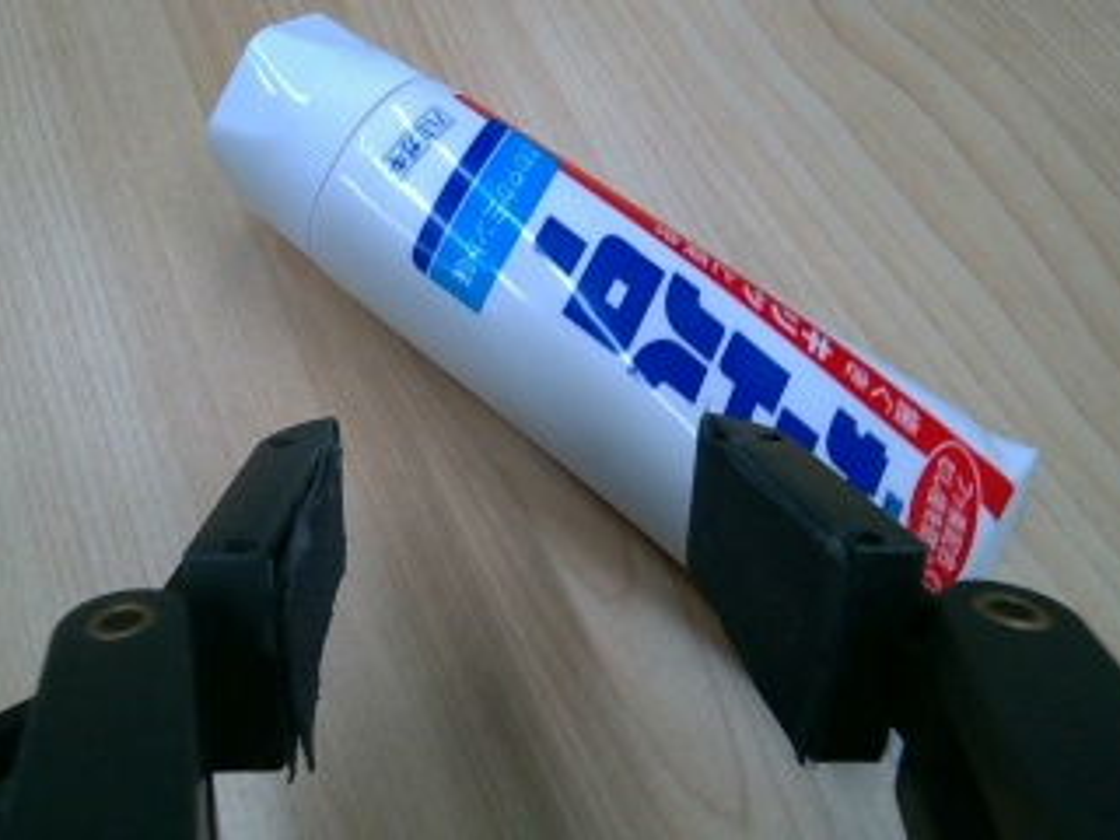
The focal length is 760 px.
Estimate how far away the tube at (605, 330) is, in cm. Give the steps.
Physical size ≈ 4.2 cm
Edges: (536, 442), (669, 228)
Apparent size = √((669 − 536)² + (442 − 228)²) = 252 px
Depth = focal length × physical size / apparent size = 760 × 4.2 / 252 = 12.7 cm
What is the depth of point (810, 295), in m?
0.158
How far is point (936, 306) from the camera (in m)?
0.158
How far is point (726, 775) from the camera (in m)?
0.127
